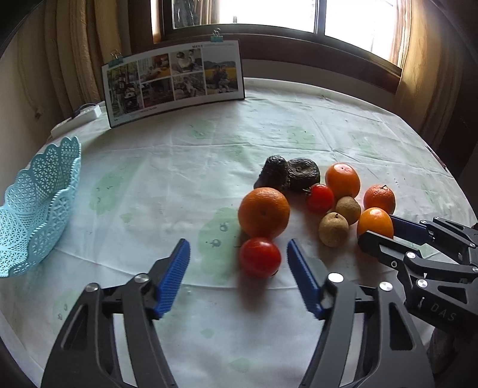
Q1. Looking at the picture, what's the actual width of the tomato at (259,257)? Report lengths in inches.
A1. Around 1.1 in, I'd say.

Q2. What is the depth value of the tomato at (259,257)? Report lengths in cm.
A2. 11.1 cm or so.

